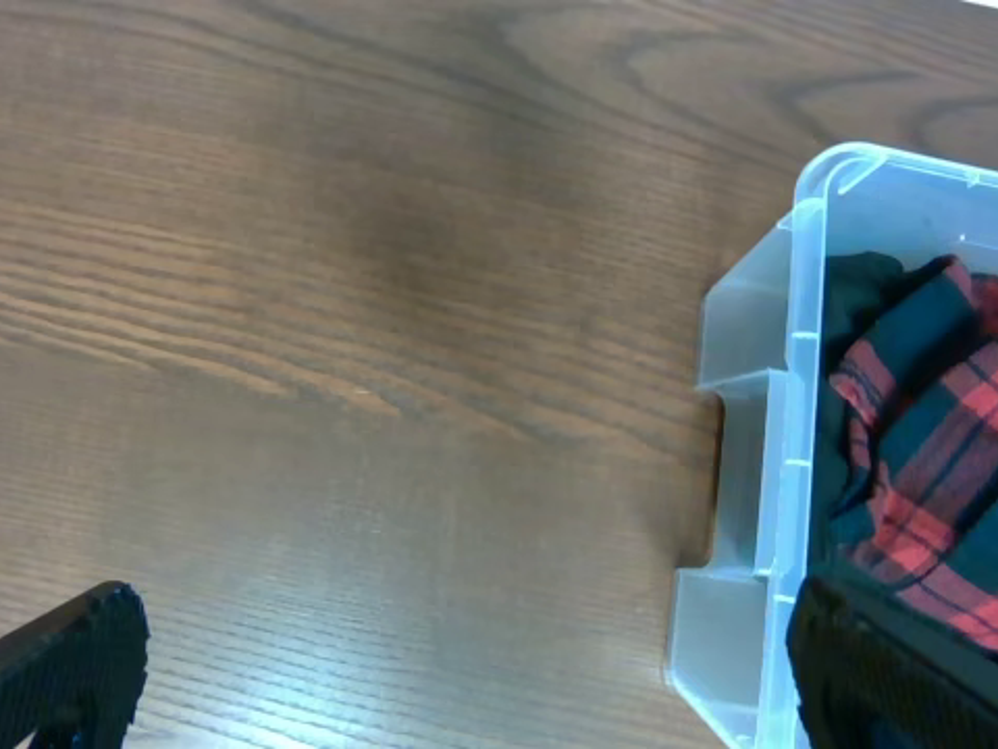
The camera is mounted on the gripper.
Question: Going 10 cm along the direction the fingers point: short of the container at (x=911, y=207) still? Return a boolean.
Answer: true

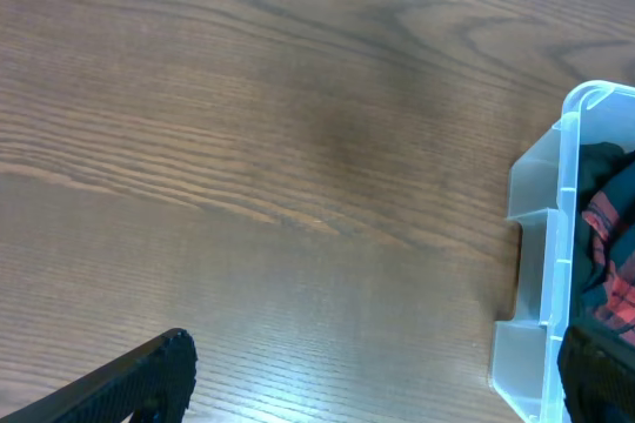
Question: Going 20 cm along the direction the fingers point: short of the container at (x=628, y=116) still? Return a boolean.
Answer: true

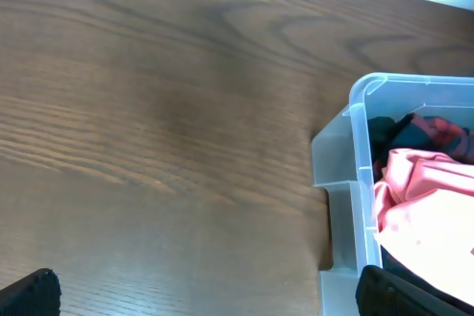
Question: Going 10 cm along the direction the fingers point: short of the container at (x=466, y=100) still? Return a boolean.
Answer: true

